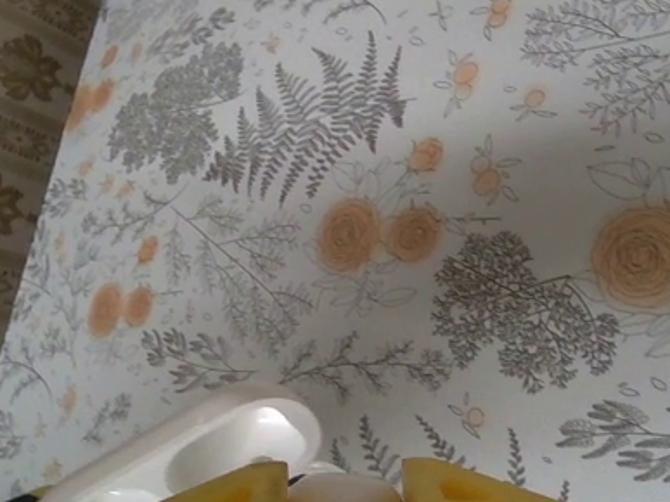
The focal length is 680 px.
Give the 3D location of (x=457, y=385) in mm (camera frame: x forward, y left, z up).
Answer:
(284, -51, -56)

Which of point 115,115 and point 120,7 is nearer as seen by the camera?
point 115,115

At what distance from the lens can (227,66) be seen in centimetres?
46.3

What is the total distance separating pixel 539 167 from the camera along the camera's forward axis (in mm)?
288

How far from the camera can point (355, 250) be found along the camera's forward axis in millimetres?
341

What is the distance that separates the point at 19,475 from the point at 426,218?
1.196 ft

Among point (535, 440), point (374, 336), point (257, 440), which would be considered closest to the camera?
point (257, 440)

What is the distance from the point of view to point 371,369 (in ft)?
1.033

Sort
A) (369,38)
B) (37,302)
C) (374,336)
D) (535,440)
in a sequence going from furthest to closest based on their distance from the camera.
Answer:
(37,302)
(369,38)
(374,336)
(535,440)

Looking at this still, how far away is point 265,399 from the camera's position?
0.119 m

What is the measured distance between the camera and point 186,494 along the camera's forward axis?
82mm

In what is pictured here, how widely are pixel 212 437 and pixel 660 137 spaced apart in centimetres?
21.5

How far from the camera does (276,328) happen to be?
0.363 metres

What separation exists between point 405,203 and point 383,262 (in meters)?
0.031

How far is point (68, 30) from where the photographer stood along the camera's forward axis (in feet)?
2.296

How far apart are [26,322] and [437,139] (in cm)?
38.7

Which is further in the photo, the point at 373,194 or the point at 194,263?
the point at 194,263

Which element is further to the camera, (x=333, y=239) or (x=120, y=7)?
(x=120, y=7)

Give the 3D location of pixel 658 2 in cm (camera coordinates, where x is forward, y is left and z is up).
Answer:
(27.2, -13.3, 10.2)

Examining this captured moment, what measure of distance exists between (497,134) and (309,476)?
0.781ft

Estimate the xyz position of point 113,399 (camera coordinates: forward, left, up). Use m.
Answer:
(0.440, 0.144, -0.096)

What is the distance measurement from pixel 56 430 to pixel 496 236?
1.137ft

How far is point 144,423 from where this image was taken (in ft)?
1.349
